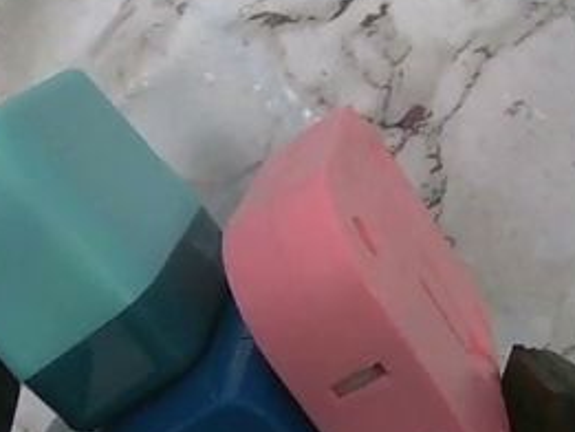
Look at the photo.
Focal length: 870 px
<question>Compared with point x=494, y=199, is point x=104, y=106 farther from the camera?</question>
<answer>No.</answer>
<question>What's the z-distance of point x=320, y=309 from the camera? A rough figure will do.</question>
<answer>Roughly 4 inches from the viewpoint.</answer>
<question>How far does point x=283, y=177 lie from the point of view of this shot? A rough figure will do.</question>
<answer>I'd estimate 5 inches.</answer>
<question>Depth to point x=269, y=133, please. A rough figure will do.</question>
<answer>Depth: 7 inches.</answer>
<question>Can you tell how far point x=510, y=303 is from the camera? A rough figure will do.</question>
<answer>7 inches, roughly.</answer>
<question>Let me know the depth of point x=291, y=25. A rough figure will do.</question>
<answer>About 7 inches.</answer>
